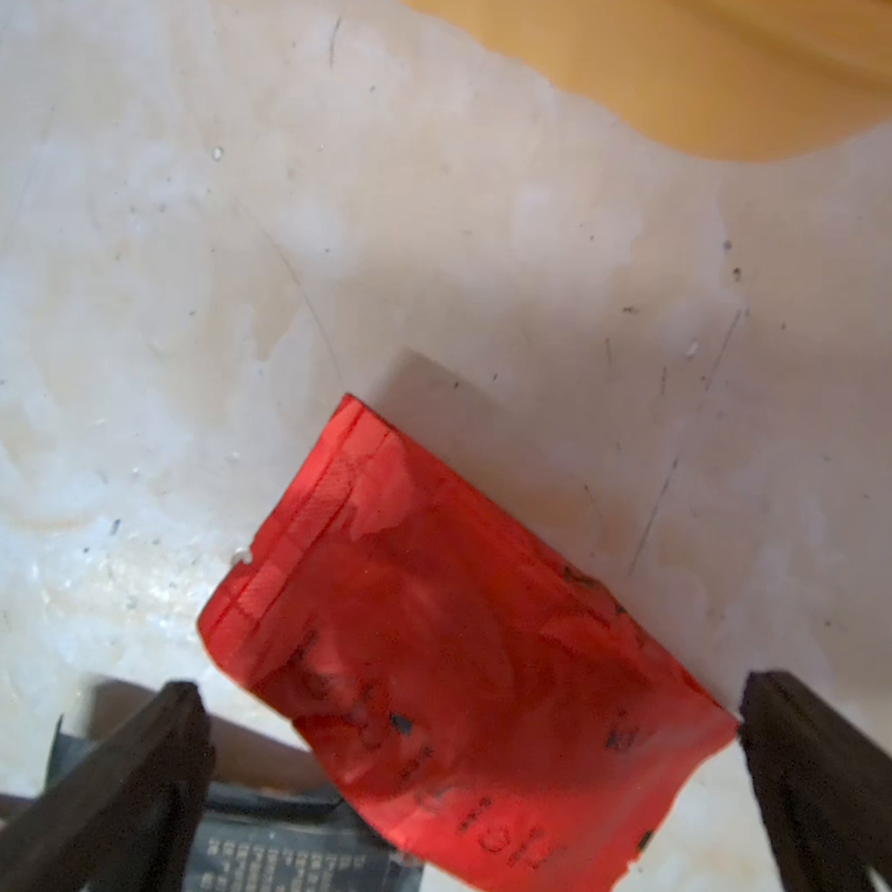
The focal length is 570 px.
From which side should air be blown at the shallow yellow plastic storage box seen at <765, 9> to move it away from the photo's middle, right or left? -> left
If the shallow yellow plastic storage box seen at <765, 9> swapped spots with whatever lies at the centre of the frame, would the centre item head left or right? -> right
